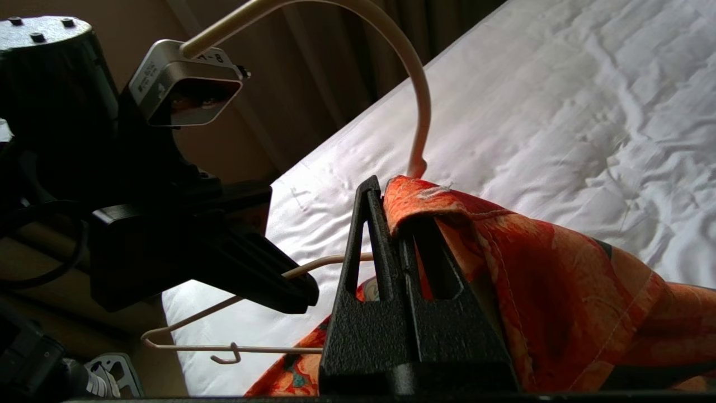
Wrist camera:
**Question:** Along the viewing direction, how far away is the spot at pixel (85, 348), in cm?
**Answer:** 121.7 centimeters

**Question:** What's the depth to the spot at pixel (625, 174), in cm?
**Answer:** 55.8 centimeters

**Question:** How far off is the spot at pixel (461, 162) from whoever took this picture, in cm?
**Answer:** 65.5 centimeters

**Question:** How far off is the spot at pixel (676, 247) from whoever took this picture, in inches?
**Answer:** 18.5 inches

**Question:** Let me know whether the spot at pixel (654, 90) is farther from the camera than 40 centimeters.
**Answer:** yes

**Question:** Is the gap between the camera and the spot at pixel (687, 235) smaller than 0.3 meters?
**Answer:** no

